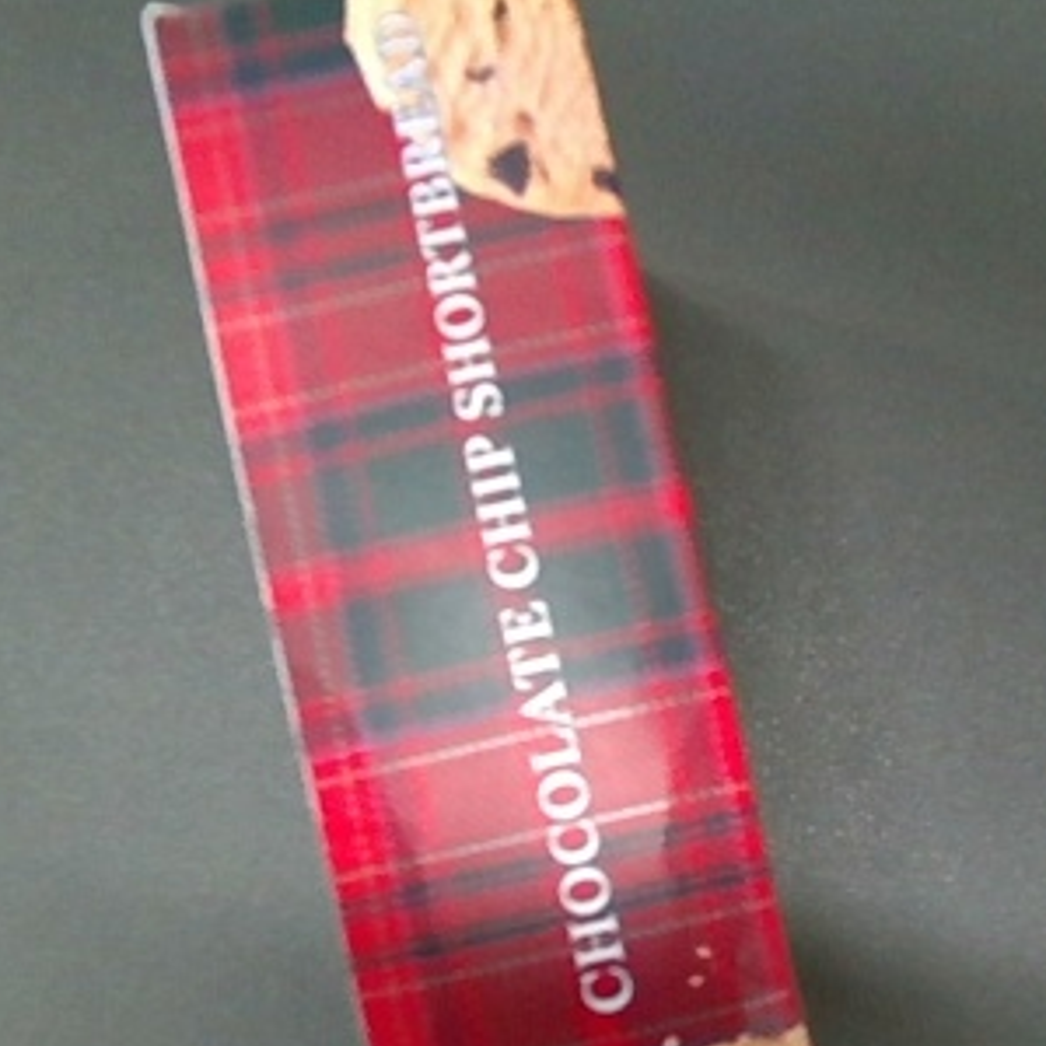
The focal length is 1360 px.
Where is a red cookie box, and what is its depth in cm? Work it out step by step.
Location: (512, 715)
Opposite edges: (312, 801), (735, 705)
Size in pixels = √((735 - 312)² + (801 - 705)²) = 434 px
Actual size ≈ 3.8 cm
Depth = focal length × actual size / size in pixels = 1360 × 3.8 / 434 = 11.9 cm
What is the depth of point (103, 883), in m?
0.204
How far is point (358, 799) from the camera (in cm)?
11.9
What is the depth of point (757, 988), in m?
0.117
